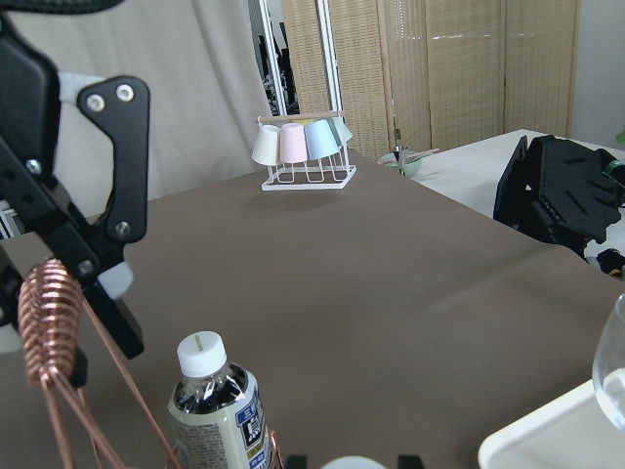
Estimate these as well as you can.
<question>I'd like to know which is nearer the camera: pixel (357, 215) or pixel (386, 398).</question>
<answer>Pixel (386, 398)</answer>
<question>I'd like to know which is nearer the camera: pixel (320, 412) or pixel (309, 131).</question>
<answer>Pixel (320, 412)</answer>
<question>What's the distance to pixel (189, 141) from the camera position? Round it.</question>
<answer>183 centimetres</answer>
